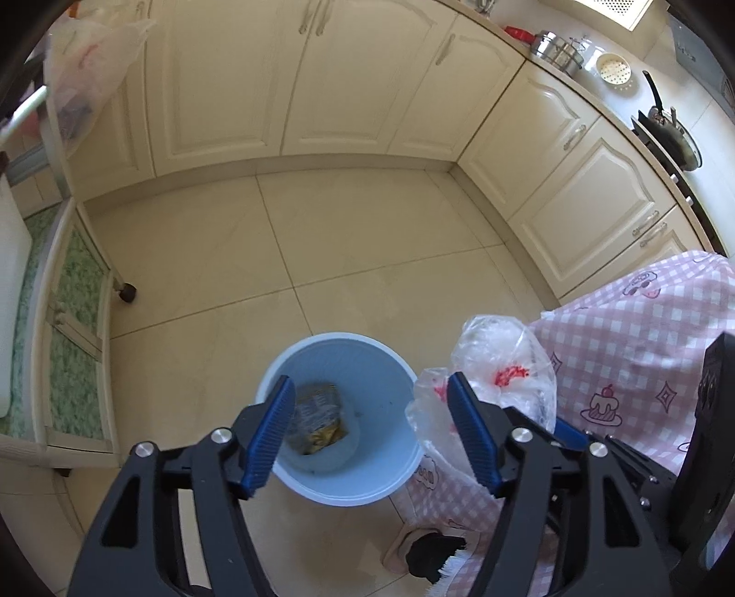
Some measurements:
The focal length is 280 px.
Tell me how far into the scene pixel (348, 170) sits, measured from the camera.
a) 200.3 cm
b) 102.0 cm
b)
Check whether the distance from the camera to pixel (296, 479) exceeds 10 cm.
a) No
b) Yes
b)
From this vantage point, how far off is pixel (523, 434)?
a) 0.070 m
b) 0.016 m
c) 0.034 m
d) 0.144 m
a)
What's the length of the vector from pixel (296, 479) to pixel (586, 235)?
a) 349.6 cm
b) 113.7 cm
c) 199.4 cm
b)
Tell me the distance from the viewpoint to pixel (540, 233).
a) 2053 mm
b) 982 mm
b)
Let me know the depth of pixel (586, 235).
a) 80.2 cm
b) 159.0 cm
a)
